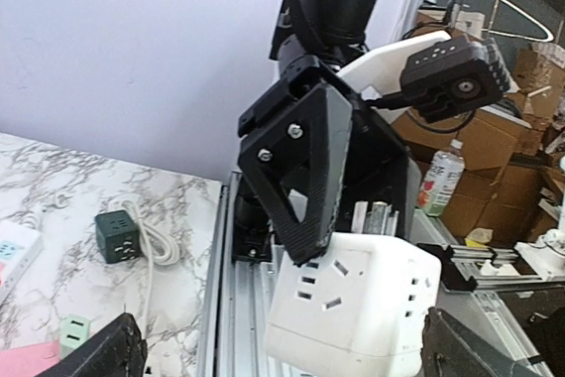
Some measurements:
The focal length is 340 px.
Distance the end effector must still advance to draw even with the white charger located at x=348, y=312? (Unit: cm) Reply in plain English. Along the gripper's pointing direction, the white charger located at x=348, y=312 lies ahead of the fingertips by 1.3 cm.
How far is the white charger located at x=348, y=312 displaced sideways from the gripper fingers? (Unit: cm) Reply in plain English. The lateral offset of the white charger located at x=348, y=312 from the gripper fingertips is 2.3 cm to the right.
